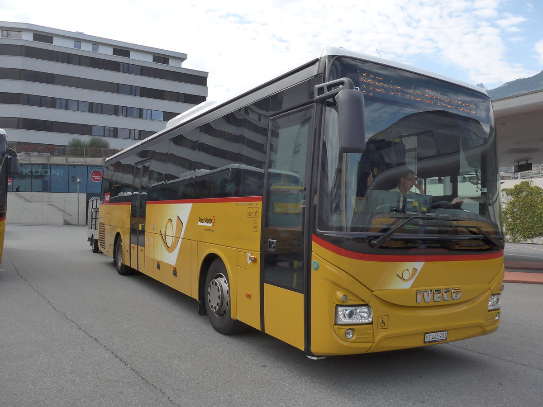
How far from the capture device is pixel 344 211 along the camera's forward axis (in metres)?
4.19

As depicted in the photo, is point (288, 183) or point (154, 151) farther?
point (154, 151)

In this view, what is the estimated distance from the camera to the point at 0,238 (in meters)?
10.3

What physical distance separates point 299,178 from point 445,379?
2478 mm

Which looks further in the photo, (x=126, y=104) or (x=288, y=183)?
(x=126, y=104)

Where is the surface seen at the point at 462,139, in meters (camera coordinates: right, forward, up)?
(2.02, 4.99, 0.68)

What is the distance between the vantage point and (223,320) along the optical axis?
20.4 feet

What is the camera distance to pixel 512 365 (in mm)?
5199

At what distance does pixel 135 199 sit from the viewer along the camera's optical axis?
10.3m

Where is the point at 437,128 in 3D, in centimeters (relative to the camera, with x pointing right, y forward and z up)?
(169, 480, 76)

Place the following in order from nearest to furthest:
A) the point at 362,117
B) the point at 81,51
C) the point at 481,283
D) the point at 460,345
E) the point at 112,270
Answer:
the point at 362,117
the point at 481,283
the point at 460,345
the point at 112,270
the point at 81,51

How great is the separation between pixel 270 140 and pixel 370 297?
209 centimetres

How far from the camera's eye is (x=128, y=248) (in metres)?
10.9

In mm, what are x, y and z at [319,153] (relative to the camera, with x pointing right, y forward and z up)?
(442, 4375, 468)

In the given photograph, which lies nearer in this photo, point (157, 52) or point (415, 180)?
point (415, 180)

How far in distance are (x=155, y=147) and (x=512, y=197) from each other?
27.4 m

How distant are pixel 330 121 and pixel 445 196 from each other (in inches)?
56.0

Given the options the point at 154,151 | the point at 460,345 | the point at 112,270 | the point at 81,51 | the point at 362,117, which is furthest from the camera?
the point at 81,51

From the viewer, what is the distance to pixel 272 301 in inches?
195

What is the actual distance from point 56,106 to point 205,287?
174 feet

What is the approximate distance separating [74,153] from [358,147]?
127 feet

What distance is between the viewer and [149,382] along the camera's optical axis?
4488 millimetres

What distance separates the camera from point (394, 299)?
14.0 ft
